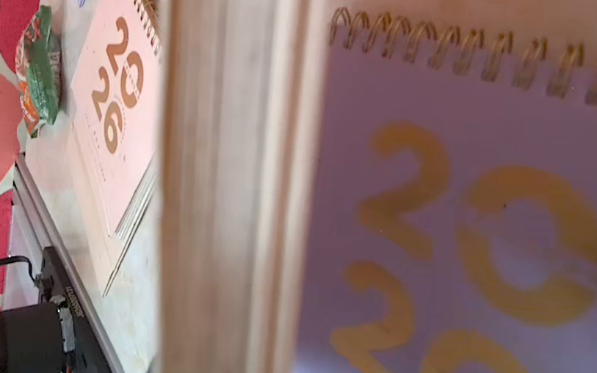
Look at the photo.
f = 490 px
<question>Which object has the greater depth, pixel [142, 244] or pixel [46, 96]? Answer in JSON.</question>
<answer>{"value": "pixel [46, 96]"}</answer>
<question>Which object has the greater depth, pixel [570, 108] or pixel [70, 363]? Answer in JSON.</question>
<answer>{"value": "pixel [70, 363]"}</answer>
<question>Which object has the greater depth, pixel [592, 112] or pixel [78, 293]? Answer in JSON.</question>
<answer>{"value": "pixel [78, 293]"}</answer>
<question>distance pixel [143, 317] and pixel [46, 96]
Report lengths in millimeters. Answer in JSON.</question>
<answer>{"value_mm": 247}</answer>
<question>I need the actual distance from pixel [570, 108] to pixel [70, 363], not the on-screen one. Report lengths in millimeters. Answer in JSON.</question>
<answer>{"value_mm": 423}</answer>
